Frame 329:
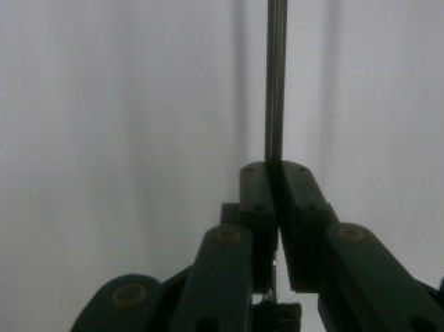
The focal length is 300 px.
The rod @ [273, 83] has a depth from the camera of 85 mm.
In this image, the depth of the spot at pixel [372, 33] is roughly 130 mm.
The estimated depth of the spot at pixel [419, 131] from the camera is 140 mm.
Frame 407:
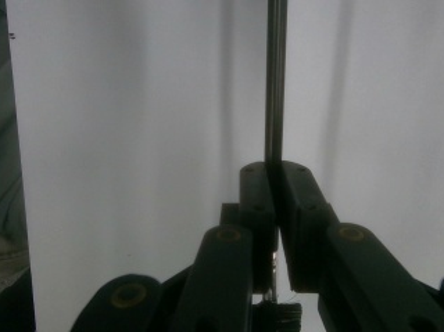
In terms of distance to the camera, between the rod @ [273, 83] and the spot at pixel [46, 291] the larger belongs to the spot at pixel [46, 291].
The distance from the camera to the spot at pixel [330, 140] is 160 mm.
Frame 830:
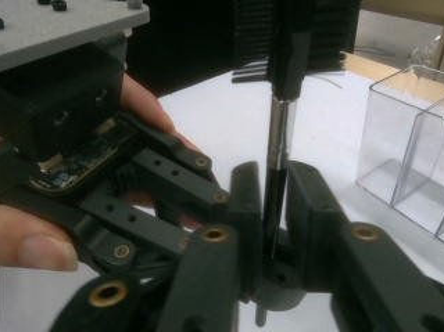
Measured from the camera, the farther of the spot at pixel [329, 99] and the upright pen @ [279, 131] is the spot at pixel [329, 99].
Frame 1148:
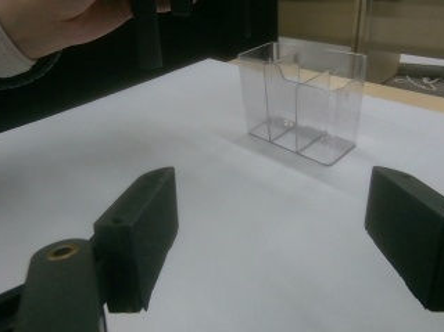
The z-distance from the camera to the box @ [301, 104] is 296 mm.
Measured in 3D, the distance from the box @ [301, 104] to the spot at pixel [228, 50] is 1008 mm.
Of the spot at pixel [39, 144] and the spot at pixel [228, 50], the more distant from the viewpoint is the spot at pixel [228, 50].
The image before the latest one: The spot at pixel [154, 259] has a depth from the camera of 111 mm.
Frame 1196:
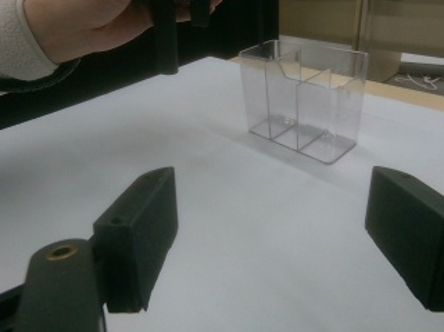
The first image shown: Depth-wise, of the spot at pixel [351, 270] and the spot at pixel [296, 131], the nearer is the spot at pixel [351, 270].
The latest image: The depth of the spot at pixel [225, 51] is 1200 mm.
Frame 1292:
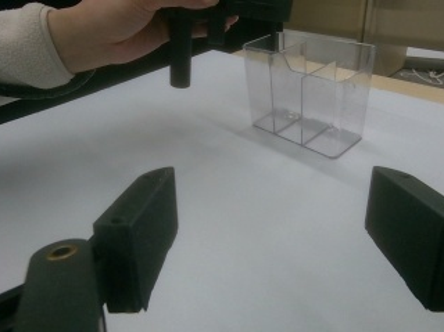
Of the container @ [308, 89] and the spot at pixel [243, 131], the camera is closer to the container @ [308, 89].
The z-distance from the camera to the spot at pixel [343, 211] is 251 mm.
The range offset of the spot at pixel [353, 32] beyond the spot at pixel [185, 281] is 1381 mm.
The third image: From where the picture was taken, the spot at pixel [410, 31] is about 2091 mm away.
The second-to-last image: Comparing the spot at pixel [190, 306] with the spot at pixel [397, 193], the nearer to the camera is the spot at pixel [397, 193].
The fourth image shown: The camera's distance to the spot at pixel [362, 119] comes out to 380 mm.
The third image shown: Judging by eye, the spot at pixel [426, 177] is 208 mm from the camera.
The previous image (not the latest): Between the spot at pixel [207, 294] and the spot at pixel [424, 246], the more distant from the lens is the spot at pixel [207, 294].
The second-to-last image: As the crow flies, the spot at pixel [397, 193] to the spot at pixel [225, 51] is 1211 mm.
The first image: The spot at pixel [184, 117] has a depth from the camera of 148 mm.
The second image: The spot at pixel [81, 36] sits 160 mm from the camera.
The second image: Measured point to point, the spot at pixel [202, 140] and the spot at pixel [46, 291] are 144 mm apart.
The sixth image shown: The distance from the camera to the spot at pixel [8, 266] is 263 mm.
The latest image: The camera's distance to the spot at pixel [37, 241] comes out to 280 mm.
